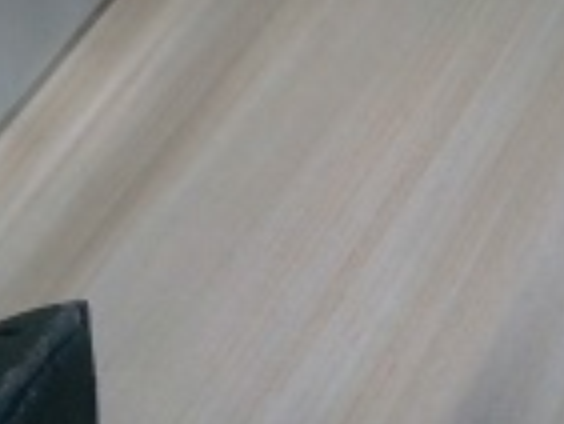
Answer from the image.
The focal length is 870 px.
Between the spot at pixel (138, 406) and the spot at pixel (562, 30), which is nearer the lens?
the spot at pixel (138, 406)
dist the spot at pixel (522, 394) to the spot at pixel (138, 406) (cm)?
approx. 7 cm
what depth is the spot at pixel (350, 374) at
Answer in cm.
approx. 15 cm
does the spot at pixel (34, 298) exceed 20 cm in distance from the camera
no
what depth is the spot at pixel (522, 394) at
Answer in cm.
approx. 15 cm
